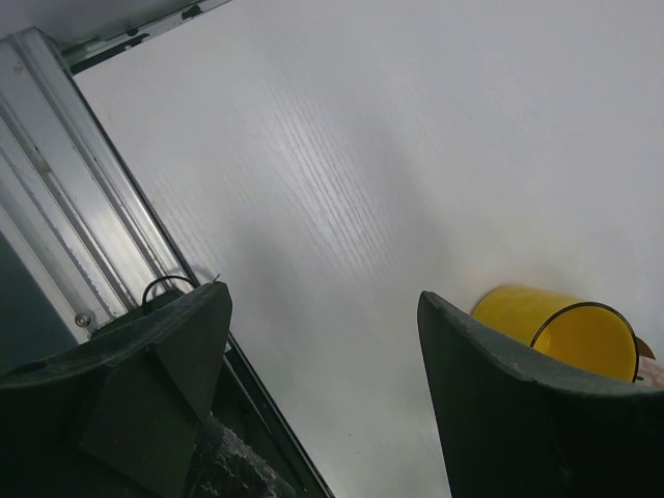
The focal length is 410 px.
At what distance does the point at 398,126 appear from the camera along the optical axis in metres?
0.315

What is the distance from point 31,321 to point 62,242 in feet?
0.193

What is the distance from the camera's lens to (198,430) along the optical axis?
11.5 cm

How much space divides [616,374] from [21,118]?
1.478 feet

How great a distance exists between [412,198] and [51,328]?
0.917ft

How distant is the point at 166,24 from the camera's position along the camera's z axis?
310 mm

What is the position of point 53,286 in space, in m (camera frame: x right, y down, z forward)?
(-0.196, 0.023, 0.278)

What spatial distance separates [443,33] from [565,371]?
0.310 m

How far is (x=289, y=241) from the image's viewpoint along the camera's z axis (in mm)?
308

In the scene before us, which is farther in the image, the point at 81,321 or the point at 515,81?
the point at 515,81

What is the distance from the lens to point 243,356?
308 millimetres

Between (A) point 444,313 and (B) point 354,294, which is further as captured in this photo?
(B) point 354,294

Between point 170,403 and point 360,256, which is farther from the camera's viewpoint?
point 360,256

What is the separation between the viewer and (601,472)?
0.051 m

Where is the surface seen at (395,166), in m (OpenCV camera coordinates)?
(0.046, -0.068, 0.318)

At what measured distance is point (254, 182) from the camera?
29.9cm

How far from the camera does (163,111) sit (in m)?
0.284
